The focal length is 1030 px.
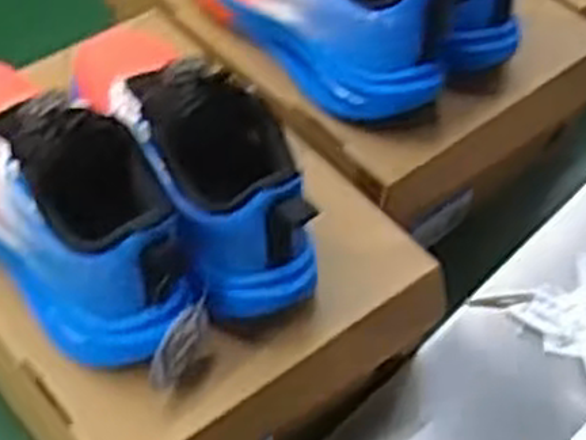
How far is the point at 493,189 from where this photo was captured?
841 millimetres

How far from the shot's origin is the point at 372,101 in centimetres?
69.2

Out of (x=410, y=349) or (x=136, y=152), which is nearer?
(x=136, y=152)

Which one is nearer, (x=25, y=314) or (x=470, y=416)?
(x=25, y=314)

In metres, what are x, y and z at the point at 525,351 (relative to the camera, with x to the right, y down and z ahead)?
(0.157, 0.088, 0.707)

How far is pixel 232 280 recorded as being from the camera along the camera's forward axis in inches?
21.81

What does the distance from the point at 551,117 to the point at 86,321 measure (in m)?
0.403

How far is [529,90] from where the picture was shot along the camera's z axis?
74.9 cm

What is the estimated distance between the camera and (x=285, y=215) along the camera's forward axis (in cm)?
53.0

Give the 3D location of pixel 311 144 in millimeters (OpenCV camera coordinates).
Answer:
(12, -51, 695)

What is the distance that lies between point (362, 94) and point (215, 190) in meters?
0.166

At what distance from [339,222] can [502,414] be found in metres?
0.163

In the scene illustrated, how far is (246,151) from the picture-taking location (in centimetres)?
57.3

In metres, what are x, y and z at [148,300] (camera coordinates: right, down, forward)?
(-0.075, 0.042, 0.533)

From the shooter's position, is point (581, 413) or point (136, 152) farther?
point (581, 413)

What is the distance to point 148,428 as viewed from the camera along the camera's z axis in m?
0.551

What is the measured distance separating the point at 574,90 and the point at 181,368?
1.280 ft

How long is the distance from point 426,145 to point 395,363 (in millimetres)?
146

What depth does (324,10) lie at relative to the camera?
2.198ft

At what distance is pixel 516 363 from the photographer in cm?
69.7

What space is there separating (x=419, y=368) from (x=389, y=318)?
0.190ft
